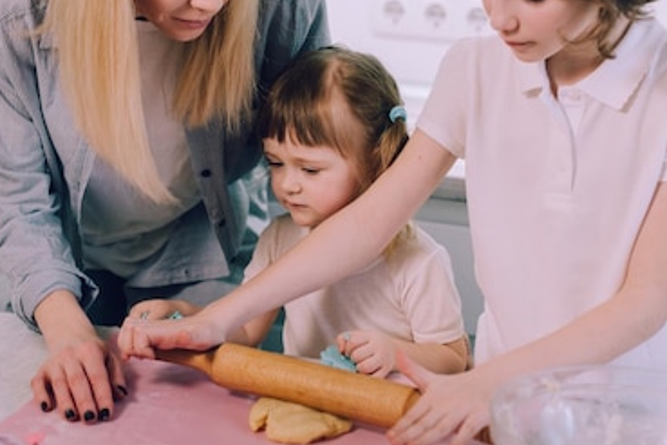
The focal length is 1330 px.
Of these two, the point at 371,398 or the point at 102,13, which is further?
the point at 102,13

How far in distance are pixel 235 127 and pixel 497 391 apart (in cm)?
60

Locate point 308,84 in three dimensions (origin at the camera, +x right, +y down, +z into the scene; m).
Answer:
(-0.03, -0.16, 1.54)

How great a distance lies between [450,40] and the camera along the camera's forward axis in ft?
7.49

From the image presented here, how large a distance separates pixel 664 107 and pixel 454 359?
1.35ft

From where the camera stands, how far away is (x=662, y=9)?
2162mm

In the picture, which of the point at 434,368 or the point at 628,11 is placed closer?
the point at 628,11

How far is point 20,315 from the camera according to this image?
4.67 ft

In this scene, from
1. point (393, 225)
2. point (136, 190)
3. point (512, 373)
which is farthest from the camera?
point (136, 190)

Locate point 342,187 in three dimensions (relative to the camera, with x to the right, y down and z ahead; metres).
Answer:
(0.01, -0.04, 1.54)

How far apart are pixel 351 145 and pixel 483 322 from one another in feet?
0.82

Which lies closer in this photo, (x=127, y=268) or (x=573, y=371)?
(x=573, y=371)

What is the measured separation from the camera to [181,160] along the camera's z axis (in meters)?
1.64

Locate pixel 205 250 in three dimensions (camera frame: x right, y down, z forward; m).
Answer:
(-0.17, 0.04, 1.75)

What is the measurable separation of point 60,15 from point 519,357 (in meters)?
0.63

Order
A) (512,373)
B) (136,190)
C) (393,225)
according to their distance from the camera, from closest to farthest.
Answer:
(512,373) < (393,225) < (136,190)

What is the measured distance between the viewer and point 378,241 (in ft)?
4.50

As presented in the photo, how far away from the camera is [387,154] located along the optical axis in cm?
154

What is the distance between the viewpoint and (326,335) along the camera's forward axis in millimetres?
1564

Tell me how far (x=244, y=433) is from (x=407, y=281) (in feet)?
1.31

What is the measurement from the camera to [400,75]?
2.33 m

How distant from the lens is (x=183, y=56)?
157cm

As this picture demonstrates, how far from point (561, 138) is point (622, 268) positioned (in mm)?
141
